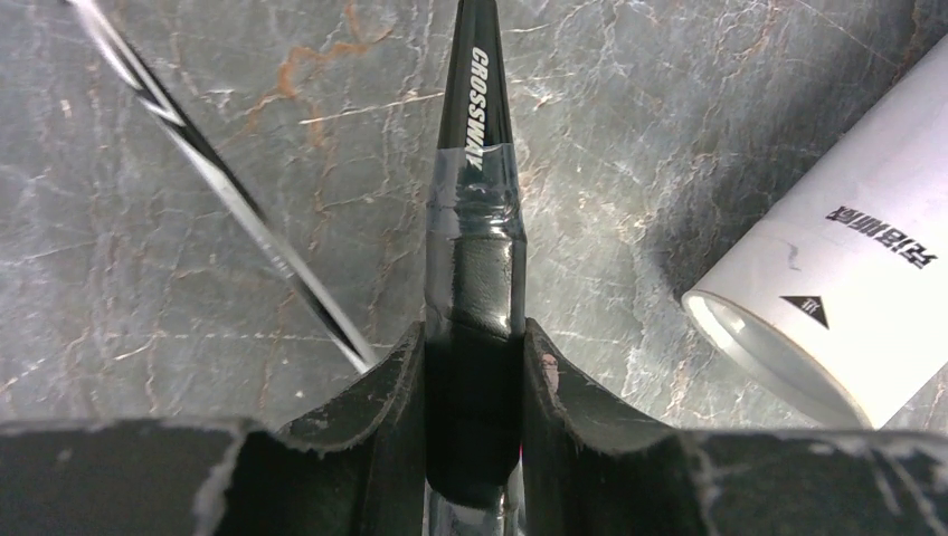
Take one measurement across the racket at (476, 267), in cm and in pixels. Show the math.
Actual size ≈ 2.4 cm
Edge pixels: (427, 267), (526, 269)
Size in the image = √((526 - 427)² + (269 - 267)²) = 99 px
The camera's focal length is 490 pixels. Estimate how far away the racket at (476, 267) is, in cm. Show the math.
Distance = focal length · actual size / size in the image = 490 · 2.4 / 99 = 11.9 cm
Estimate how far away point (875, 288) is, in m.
0.133
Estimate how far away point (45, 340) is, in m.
0.150
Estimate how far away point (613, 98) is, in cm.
16.8
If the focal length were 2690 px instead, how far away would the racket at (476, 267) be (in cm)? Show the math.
Distance = focal length · actual size / size in the image = 2690 · 2.4 / 99 = 65.2 cm
